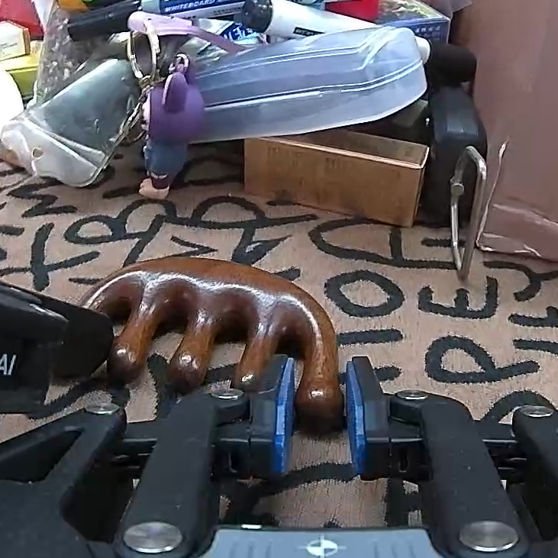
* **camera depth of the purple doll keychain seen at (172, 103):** 0.22 m.
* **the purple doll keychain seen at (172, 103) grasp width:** 0.02 m.
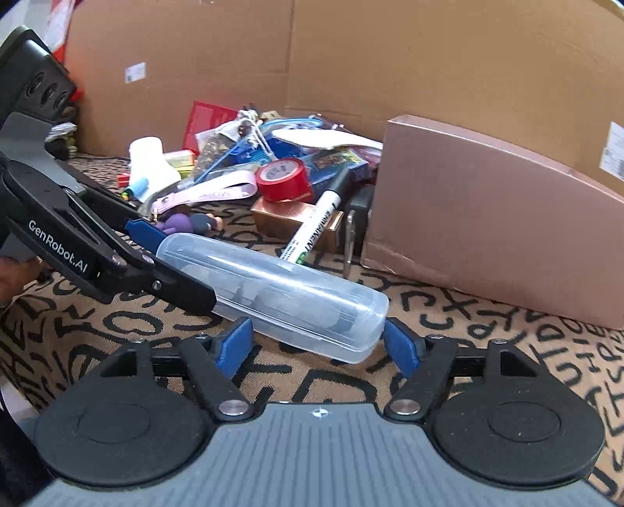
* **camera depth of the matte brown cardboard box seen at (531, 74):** 0.29 m.
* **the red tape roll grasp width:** 0.05 m.
